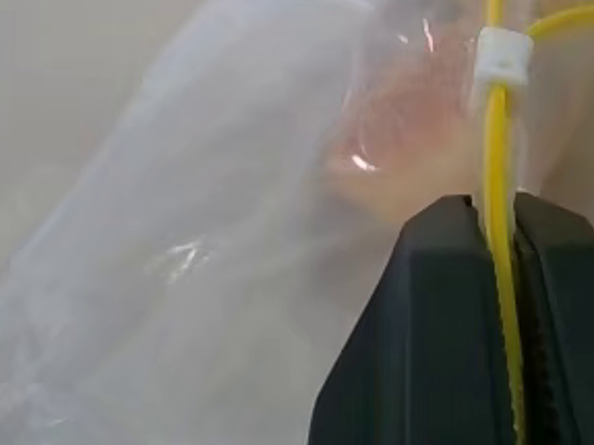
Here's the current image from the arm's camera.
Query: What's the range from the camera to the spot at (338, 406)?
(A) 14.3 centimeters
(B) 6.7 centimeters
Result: B
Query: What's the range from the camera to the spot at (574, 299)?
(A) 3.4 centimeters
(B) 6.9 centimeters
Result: B
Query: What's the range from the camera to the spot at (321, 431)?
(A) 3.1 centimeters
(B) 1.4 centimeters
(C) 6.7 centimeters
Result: C
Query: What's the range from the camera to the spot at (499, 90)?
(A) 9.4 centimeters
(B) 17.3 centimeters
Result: A
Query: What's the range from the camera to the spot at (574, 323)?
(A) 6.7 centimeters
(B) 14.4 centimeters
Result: A
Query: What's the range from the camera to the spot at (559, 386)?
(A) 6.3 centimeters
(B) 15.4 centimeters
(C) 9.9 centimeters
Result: A
